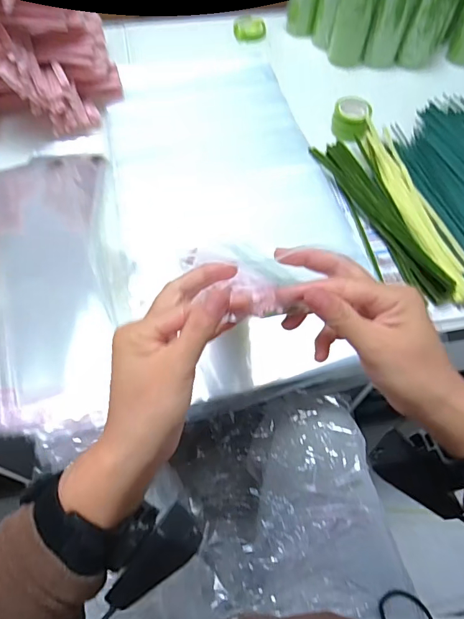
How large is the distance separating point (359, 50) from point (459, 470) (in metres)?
0.802

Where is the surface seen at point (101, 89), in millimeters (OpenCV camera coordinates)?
(-211, -354, 698)

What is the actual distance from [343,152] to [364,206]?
0.373 feet

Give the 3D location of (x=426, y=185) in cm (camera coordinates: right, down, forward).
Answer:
(30.3, -19.3, 67.6)

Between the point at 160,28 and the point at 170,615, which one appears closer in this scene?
the point at 170,615

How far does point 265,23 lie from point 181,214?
0.534 m

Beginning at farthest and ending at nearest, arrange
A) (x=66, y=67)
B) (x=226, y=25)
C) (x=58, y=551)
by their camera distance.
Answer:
(x=226, y=25)
(x=66, y=67)
(x=58, y=551)

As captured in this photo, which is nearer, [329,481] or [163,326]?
[163,326]

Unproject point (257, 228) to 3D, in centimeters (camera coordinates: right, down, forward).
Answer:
(3.6, -11.6, 62.5)

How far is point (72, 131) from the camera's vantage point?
0.686 metres

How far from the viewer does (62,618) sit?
0.252m

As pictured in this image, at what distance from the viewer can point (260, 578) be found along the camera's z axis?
499 millimetres

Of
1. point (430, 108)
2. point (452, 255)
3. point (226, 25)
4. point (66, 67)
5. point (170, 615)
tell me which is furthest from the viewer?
point (226, 25)

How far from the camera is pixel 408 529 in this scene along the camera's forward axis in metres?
0.890

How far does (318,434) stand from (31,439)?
333 millimetres

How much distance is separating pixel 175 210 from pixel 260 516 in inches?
16.96

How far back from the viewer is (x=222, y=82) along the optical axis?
83.0 centimetres

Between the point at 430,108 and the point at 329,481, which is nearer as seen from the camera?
the point at 329,481

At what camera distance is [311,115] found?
824 mm

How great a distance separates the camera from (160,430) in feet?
0.810

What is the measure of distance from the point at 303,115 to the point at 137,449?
2.494ft

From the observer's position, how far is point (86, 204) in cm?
61.6

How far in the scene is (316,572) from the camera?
0.486 meters
